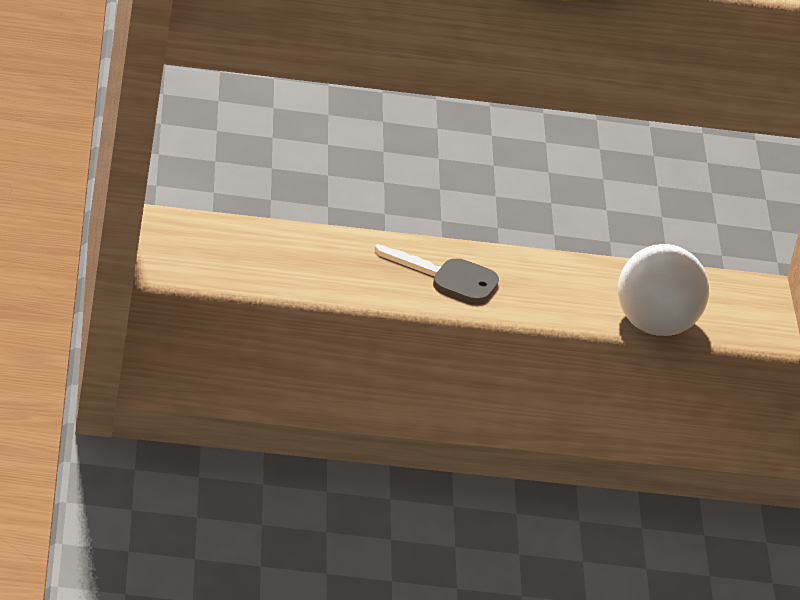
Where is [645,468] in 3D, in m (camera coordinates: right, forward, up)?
(0.105, 1.523, -0.072)

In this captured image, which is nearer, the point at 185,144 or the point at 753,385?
the point at 753,385

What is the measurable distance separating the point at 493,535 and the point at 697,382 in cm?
14.1

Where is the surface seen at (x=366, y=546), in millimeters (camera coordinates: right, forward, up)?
(-14, 1470, -102)

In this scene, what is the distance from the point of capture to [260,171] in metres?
1.688

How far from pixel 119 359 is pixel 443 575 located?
0.530 feet

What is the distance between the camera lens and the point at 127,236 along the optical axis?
4.738 feet

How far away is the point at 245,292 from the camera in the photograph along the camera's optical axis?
157.8cm

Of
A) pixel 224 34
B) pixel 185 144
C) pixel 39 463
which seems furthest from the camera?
pixel 39 463

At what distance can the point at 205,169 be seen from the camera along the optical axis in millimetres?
1682

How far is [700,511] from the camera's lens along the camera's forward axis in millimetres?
1526

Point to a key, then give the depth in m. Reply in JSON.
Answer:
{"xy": [450, 275], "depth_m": 1.607}

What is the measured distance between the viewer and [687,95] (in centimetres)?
141.5

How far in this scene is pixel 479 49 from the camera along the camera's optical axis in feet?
4.645

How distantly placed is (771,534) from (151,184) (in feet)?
1.134

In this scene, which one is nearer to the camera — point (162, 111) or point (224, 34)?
point (224, 34)

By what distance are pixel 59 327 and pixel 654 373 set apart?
4.510 feet

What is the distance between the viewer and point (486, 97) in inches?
55.60
